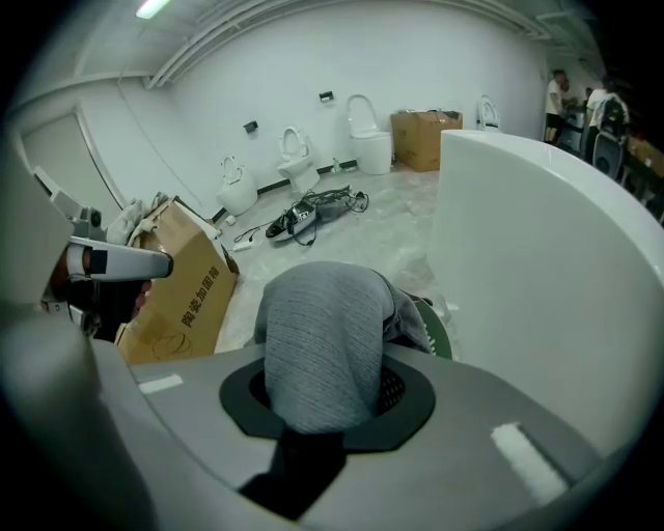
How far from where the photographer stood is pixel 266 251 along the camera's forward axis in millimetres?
1105

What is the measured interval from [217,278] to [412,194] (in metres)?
1.507

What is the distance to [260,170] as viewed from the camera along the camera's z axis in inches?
82.23

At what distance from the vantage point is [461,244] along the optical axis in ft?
1.304

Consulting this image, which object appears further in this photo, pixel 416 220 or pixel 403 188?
pixel 403 188

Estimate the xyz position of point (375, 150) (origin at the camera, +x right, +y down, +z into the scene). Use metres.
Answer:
(0.436, -1.167, 1.448)

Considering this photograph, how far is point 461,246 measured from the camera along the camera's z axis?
1.308ft

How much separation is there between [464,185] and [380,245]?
557mm

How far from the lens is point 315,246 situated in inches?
39.24

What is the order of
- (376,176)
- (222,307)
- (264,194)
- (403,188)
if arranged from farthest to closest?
1. (264,194)
2. (376,176)
3. (403,188)
4. (222,307)

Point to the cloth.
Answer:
[316,347]

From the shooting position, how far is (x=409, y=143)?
1425 mm

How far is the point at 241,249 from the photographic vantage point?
121.3 cm

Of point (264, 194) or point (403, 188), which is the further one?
point (264, 194)

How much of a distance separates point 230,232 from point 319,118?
5.983 ft

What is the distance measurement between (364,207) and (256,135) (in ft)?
6.448

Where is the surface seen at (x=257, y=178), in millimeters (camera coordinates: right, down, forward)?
(-1205, -1286, 2175)

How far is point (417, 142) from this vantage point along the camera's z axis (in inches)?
50.60

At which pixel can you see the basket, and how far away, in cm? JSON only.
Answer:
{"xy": [437, 328], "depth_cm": 25.6}
